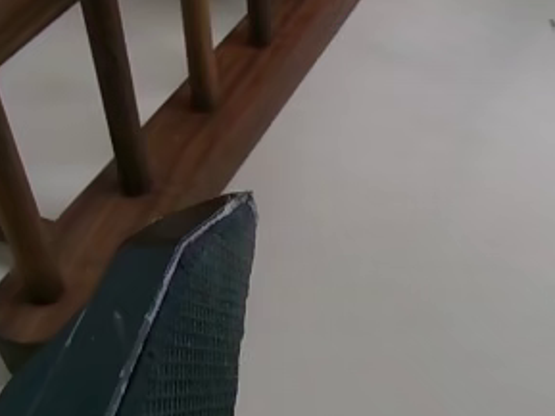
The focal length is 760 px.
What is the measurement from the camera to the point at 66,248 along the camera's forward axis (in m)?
0.20

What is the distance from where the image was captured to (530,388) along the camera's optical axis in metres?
0.19

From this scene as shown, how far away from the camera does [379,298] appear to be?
0.696 ft

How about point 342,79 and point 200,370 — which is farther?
point 342,79

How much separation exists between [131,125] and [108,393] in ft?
0.47

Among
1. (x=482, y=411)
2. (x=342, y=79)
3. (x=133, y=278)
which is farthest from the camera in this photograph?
(x=342, y=79)

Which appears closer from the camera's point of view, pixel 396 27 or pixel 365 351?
pixel 365 351

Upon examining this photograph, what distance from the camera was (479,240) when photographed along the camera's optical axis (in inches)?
8.87

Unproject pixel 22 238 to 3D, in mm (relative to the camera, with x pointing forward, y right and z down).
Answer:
(180, -56, 7)

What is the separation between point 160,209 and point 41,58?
11.3 cm

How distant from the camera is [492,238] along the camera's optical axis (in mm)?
226

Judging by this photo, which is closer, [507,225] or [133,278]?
[133,278]

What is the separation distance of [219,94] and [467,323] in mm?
107

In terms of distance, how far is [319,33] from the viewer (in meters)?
0.29

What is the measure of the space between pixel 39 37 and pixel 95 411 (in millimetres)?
263

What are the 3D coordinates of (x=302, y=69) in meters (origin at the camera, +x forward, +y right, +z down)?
(0.281, 0.010, -0.051)

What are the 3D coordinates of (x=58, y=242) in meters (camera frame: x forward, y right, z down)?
(0.206, -0.055, 0.009)

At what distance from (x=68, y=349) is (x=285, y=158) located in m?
0.19

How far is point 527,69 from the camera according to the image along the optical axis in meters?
0.29

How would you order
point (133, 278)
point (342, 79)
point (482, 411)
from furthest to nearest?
point (342, 79), point (482, 411), point (133, 278)

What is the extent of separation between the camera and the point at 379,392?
0.19 meters

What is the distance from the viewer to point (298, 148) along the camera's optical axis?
0.846 ft
